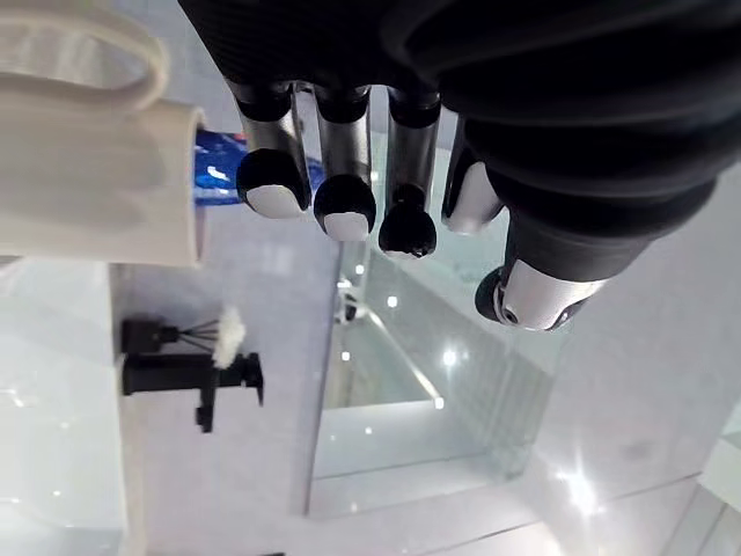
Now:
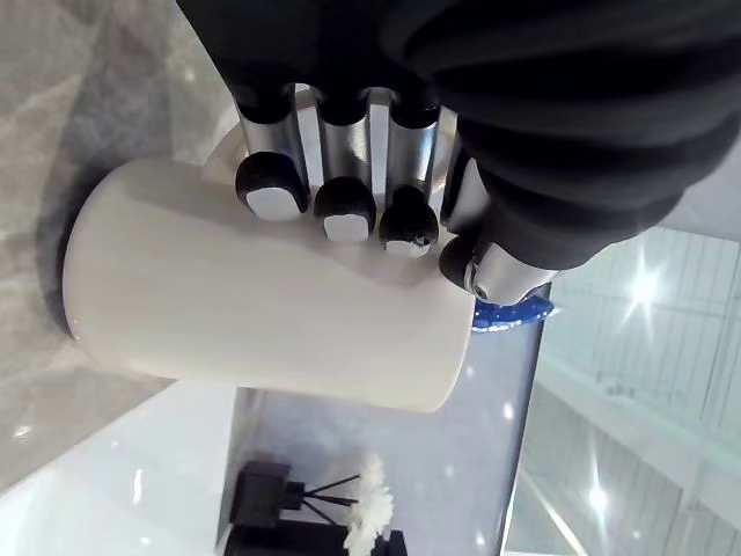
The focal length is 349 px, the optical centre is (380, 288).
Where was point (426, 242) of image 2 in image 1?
moved
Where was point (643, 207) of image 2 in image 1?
on the gripper
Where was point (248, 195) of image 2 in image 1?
on the gripper
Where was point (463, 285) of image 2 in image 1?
on the gripper
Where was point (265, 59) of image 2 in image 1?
on the gripper
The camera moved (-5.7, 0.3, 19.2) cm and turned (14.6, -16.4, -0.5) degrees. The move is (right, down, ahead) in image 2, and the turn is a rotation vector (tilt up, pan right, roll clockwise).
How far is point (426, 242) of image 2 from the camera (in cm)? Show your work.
Same point in image 1: it moved, so can't triangulate
Depth ≈ 11.5 cm
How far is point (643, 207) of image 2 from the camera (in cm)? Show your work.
Same point in image 1: it moves with the camera, so can't triangulate
Depth ≈ 6.3 cm
